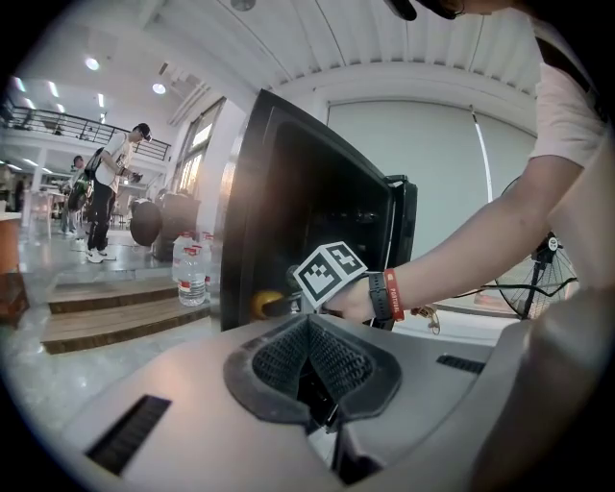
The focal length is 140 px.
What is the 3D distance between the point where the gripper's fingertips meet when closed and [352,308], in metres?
0.096

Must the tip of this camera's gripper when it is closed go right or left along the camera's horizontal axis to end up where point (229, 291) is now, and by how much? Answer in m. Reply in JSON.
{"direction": "left", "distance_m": 0.096}

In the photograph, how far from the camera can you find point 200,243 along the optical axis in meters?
1.398

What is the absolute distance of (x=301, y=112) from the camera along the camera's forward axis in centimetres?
16.9

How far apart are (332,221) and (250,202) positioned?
0.342 meters

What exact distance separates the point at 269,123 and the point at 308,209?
0.433 m

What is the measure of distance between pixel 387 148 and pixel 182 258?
239.3 centimetres

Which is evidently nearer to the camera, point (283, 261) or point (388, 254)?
point (388, 254)

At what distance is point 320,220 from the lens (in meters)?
0.504

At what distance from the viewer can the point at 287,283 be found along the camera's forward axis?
1.824ft

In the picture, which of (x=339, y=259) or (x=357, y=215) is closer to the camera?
(x=339, y=259)

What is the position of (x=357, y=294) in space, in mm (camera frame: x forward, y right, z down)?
(178, 66, 67)

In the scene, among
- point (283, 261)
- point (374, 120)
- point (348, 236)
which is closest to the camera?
point (348, 236)

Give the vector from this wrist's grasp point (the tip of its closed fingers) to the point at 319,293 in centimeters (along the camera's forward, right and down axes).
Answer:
(7.5, 0.9, 1.3)

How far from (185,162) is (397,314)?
6208 mm

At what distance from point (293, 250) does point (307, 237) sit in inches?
2.84

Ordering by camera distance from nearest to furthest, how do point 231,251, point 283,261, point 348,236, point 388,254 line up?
point 231,251, point 388,254, point 348,236, point 283,261

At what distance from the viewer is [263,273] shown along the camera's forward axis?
1.667 feet

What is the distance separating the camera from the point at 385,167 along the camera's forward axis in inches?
52.33

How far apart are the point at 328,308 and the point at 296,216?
1.351ft

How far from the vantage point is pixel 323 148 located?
0.711 ft

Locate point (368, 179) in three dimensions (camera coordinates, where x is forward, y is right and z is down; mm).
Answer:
(302, 140, -146)

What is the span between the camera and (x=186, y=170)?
3.589 meters

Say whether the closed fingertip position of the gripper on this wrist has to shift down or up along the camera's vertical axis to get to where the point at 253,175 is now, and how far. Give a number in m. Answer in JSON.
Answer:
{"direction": "up", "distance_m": 0.129}

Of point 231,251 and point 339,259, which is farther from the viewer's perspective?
point 339,259

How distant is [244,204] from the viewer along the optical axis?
0.148m

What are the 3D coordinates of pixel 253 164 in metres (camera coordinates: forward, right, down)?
(0.145, -0.059, -0.087)
